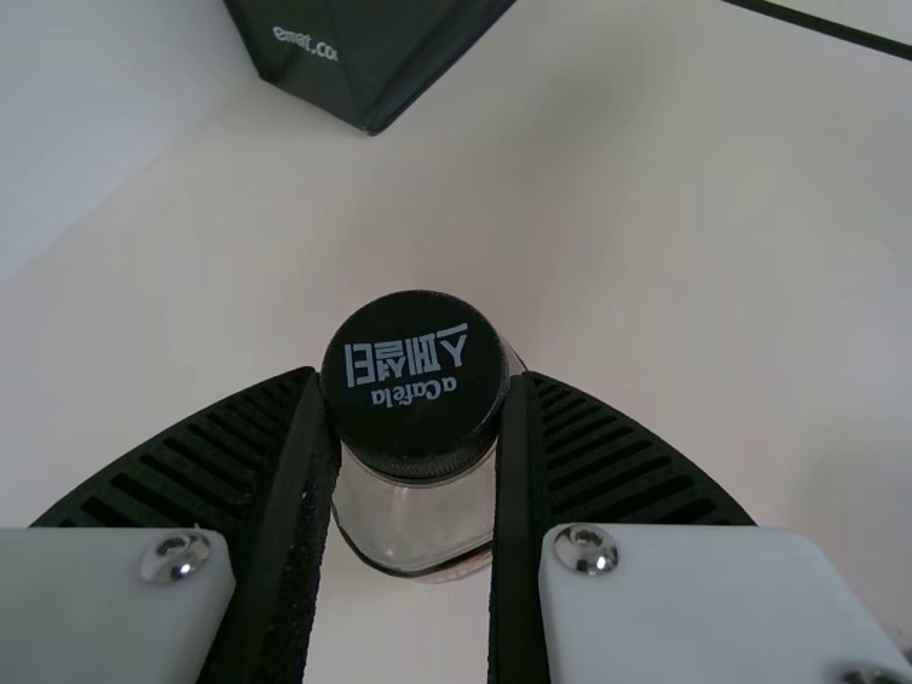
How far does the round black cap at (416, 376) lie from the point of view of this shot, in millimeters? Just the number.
116
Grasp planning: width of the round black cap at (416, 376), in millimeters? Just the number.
39
